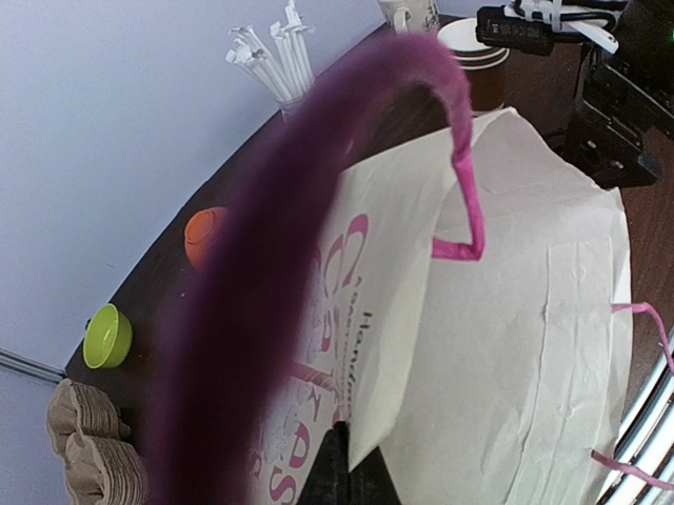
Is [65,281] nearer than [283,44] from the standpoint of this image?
No

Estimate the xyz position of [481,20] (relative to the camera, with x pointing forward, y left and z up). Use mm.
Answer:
(181, -87, 157)

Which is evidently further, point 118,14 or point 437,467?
point 118,14

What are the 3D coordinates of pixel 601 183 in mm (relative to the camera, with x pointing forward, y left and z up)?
(176, -157, 49)

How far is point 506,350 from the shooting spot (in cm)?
20.1

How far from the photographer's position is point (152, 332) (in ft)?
1.640

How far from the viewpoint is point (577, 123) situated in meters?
0.153

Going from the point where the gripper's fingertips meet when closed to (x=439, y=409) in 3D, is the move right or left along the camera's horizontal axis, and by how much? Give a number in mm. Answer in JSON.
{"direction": "right", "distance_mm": 52}

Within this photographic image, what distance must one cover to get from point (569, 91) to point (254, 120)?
21.69 inches

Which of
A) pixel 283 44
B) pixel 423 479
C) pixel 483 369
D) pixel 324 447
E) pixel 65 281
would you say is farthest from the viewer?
pixel 65 281

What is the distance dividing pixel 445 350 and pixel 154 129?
576mm

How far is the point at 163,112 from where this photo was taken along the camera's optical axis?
0.511 meters

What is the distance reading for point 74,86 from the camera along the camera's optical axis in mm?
387

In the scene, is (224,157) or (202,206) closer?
(202,206)

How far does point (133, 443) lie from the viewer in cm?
41.7

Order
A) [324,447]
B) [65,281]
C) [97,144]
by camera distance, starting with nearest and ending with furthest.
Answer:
1. [324,447]
2. [97,144]
3. [65,281]

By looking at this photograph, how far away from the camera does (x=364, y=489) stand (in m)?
0.062

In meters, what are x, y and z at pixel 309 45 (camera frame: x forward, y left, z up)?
(0.610, 0.075, 0.430)

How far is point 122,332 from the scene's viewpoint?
0.474 meters

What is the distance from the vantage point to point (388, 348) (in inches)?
3.13

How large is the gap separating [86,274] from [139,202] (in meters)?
0.180

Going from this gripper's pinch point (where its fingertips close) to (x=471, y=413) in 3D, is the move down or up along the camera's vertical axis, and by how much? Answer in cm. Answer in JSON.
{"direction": "down", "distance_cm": 3.8}

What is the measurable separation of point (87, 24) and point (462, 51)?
53.3cm

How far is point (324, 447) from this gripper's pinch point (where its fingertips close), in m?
0.017

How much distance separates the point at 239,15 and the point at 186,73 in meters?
0.138

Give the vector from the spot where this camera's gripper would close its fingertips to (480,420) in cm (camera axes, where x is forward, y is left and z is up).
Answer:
(9.6, -8.0, -4.3)

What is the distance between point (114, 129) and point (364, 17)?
55.5 cm
